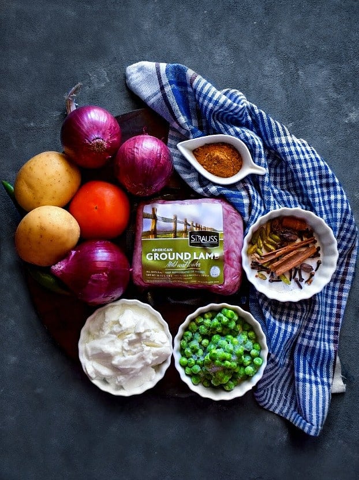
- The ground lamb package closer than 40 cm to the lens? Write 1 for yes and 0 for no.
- 0
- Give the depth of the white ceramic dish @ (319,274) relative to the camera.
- Approximately 81.5 cm.
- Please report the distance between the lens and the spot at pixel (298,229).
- Approximately 82.0 cm.
